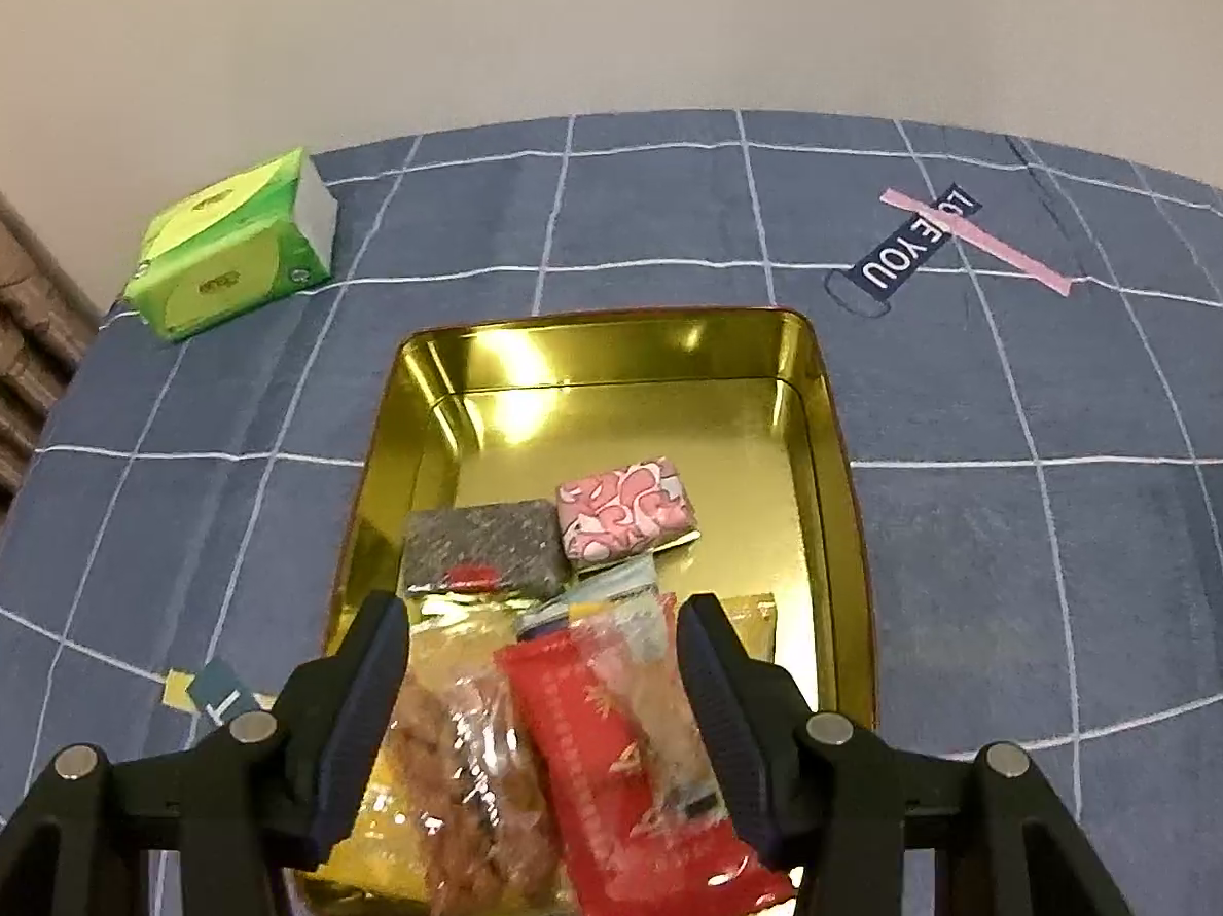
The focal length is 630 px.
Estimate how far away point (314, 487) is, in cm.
29.6
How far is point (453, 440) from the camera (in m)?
0.294
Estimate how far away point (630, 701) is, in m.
0.161
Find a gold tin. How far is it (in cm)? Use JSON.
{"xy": [835, 467], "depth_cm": 21.1}
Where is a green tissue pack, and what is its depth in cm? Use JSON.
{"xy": [234, 245], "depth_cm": 34.3}
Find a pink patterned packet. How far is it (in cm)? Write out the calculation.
Pixel: (626, 506)
Endpoints: (560, 533), (686, 494)
Size in pixels = √((686 - 560)² + (533 - 494)²) = 132 px
True size ≈ 5.0 cm
Distance = focal length × true size / size in pixels = 630 × 5.0 / 132 = 23.9 cm
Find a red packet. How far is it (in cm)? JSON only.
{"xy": [635, 796], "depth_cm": 15.3}
